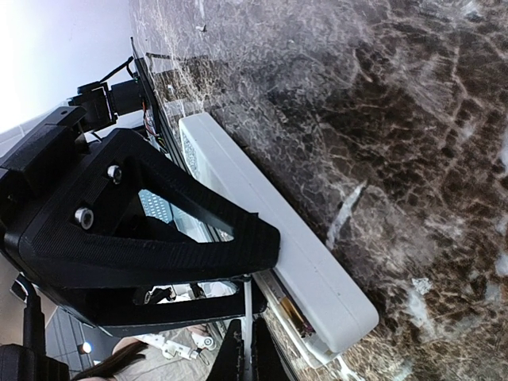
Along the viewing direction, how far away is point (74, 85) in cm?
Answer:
56.4 centimeters
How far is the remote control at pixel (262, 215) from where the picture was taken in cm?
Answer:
10.2 centimeters
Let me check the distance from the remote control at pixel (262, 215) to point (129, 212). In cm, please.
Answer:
7.2 centimeters
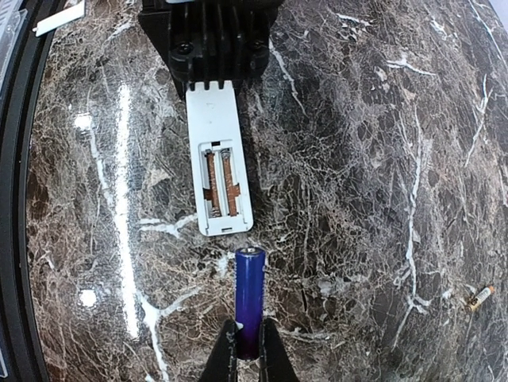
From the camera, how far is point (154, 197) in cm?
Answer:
19.2 centimeters
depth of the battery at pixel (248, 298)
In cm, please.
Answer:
8.5 centimeters
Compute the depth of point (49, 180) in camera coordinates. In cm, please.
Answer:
18.5 centimeters
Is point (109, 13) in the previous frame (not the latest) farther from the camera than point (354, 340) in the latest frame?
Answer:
yes
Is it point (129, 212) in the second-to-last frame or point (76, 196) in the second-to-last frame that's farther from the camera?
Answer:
point (129, 212) in the second-to-last frame
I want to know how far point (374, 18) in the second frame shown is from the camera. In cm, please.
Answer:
23.7 centimeters
